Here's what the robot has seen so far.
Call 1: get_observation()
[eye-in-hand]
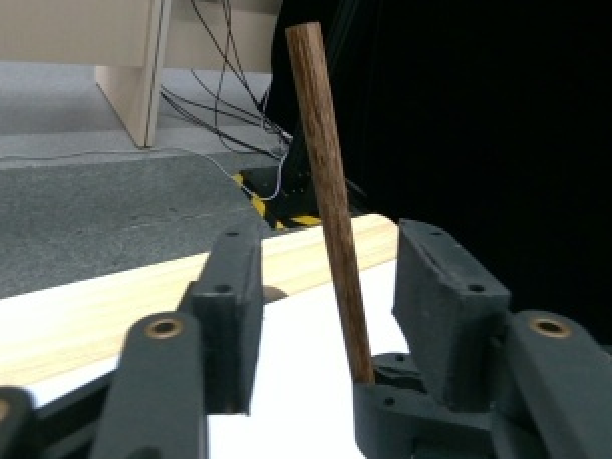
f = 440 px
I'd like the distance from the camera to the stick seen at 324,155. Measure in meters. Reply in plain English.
The picture puts the stick seen at 324,155 at a depth of 0.10 meters.

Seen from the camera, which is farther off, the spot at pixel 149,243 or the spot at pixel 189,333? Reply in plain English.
In this photo, of the spot at pixel 149,243 and the spot at pixel 189,333, the more distant one is the spot at pixel 149,243.

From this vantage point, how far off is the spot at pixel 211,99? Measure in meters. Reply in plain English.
In camera coordinates, the spot at pixel 211,99 has a depth of 2.23 meters.

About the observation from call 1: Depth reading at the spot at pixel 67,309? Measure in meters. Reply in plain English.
The spot at pixel 67,309 has a depth from the camera of 0.36 meters.

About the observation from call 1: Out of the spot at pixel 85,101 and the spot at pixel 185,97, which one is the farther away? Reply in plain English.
For the spot at pixel 85,101 versus the spot at pixel 185,97, the deeper object is the spot at pixel 185,97.

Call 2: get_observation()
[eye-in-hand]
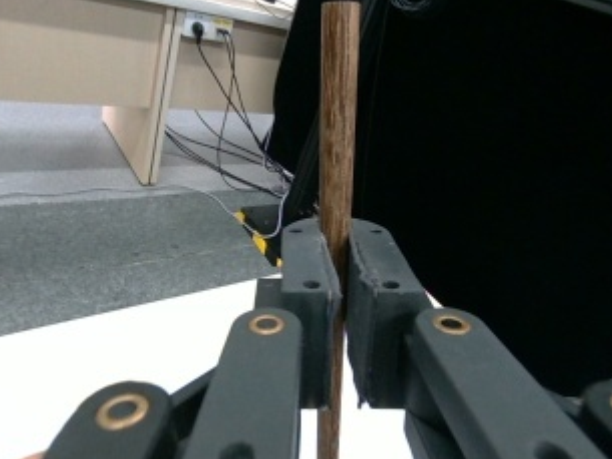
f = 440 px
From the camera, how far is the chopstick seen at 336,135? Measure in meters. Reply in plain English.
From the viewpoint of this photo, the chopstick seen at 336,135 is 0.10 meters away.

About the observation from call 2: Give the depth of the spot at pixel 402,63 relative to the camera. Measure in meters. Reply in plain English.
From where the picture was taken, the spot at pixel 402,63 is about 1.29 meters away.

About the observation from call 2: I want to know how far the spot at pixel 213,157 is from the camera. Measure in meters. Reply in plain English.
The camera is separated from the spot at pixel 213,157 by 2.13 meters.

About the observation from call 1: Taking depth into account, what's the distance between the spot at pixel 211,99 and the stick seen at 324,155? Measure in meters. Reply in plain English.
The straight-line distance between the spot at pixel 211,99 and the stick seen at 324,155 is 2.29 meters.

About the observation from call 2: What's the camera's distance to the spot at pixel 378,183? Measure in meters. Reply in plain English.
Relative to the camera, the spot at pixel 378,183 sits at a depth of 1.45 meters.

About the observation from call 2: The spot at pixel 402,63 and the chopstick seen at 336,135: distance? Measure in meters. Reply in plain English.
A straight line from the spot at pixel 402,63 to the chopstick seen at 336,135 would be 1.31 meters long.

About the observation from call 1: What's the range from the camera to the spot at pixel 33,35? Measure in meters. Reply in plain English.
The range from the camera to the spot at pixel 33,35 is 1.25 meters.

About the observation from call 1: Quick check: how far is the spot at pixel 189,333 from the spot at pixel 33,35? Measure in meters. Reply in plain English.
The Euclidean distance from the spot at pixel 189,333 to the spot at pixel 33,35 measures 1.54 meters.

